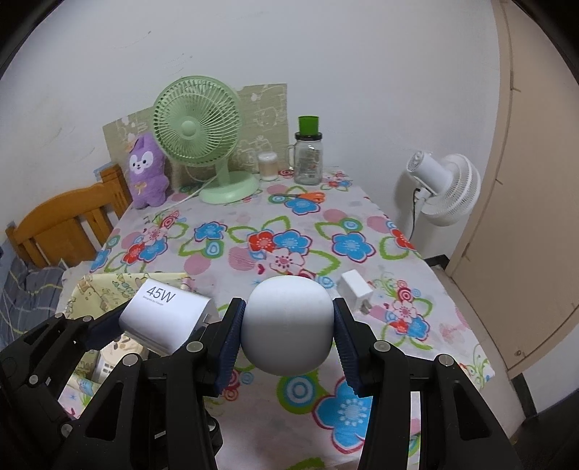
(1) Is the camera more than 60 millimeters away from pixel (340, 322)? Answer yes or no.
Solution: Yes
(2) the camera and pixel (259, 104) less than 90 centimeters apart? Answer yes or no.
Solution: Yes
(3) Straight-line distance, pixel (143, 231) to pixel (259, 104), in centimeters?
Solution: 46.9 centimeters
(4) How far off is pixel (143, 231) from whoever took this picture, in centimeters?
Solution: 46.6 centimeters
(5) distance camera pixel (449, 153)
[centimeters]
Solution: 72.6 centimeters
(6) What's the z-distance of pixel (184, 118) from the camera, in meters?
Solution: 0.354 meters
